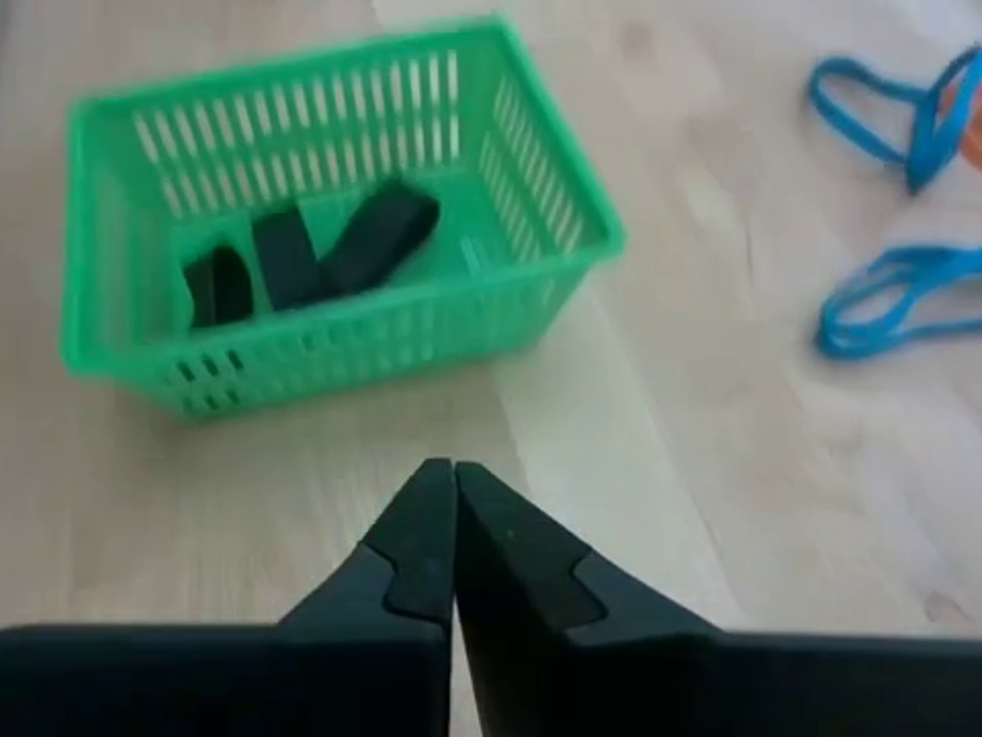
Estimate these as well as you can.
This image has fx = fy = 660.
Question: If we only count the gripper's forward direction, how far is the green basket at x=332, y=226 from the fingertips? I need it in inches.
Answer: 6.4 in

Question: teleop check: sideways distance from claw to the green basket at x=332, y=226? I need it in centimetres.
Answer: left by 3.6 cm

